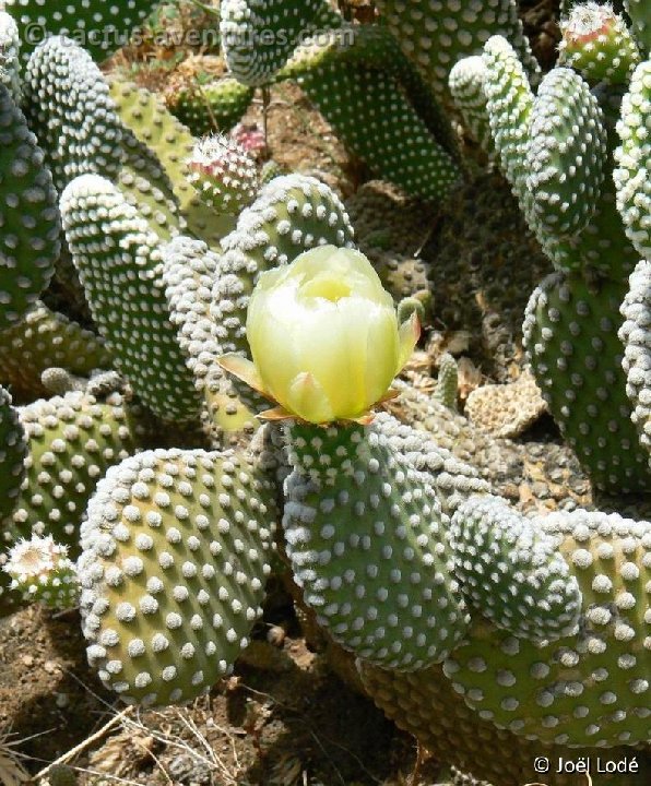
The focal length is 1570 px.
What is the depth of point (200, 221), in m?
0.66
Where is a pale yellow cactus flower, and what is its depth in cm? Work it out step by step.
Location: (323, 337)
Opposite edges: (293, 416), (356, 252)
Size in the image = sqrt((356 - 293)**2 + (416 - 252)**2) = 176 px
True size ~ 4.4 cm
Distance = focal length * true size / size in the image = 1570 * 4.4 / 176 = 39.3 cm
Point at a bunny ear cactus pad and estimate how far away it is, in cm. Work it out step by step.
Location: (175, 570)
Opposite edges: (140, 701), (205, 452)
Size in the image = sqrt((205 - 140)**2 + (701 - 452)**2) = 257 px
True size ~ 7.4 cm
Distance = focal length * true size / size in the image = 1570 * 7.4 / 257 = 45.2 cm
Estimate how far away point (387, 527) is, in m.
0.46
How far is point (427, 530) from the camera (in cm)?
47.5
